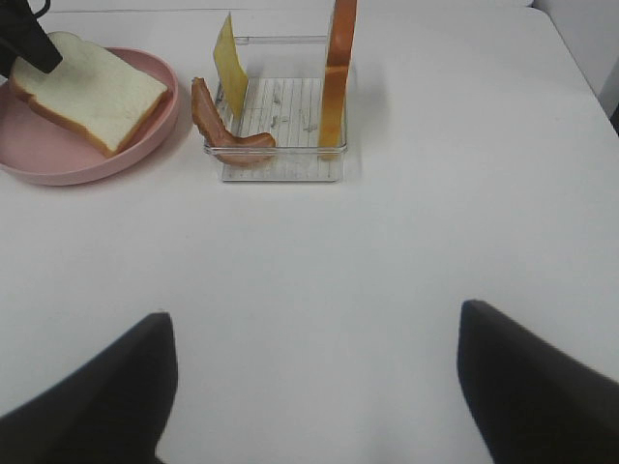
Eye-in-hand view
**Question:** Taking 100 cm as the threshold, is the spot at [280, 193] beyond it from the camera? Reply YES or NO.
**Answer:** NO

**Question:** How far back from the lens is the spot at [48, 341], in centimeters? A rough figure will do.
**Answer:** 38 cm

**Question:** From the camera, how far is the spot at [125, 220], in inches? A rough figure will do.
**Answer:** 18 in

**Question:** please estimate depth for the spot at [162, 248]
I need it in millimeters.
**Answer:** 432 mm

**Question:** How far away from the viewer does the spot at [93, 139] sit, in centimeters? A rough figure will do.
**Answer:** 49 cm

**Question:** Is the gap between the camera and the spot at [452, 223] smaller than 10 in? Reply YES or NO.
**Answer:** NO

